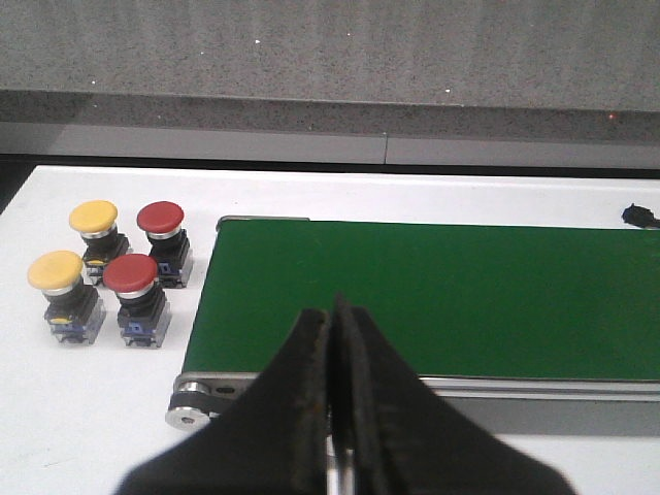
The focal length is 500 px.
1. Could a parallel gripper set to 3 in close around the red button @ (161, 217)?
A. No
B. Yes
B
